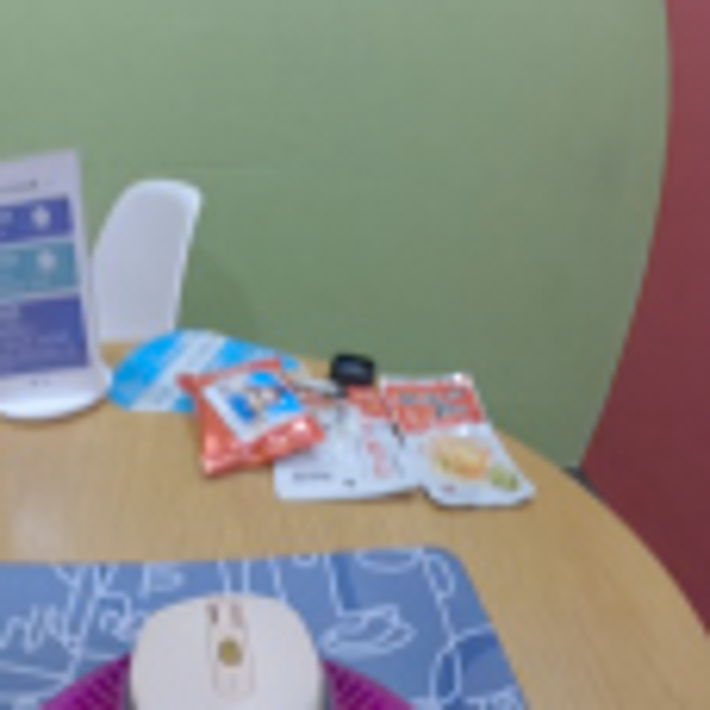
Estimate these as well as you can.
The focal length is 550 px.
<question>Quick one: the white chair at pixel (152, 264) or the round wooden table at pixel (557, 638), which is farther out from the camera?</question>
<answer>the white chair</answer>
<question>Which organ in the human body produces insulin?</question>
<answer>The pancreas</answer>
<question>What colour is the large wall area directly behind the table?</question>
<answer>Green</answer>
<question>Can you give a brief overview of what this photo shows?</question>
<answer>A wooden table with a curved edge holds several colourful packets, a small black object and an upright display card on a stand. A pale computer mouse and a patterned mat are in the foreground. A chair stands behind the table, in front of a plain wall.</answer>
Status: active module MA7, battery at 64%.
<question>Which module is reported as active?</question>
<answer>MA7</answer>
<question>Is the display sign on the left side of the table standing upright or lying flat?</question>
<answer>Standing upright</answer>
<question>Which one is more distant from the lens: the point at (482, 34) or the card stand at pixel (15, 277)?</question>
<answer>the point at (482, 34)</answer>
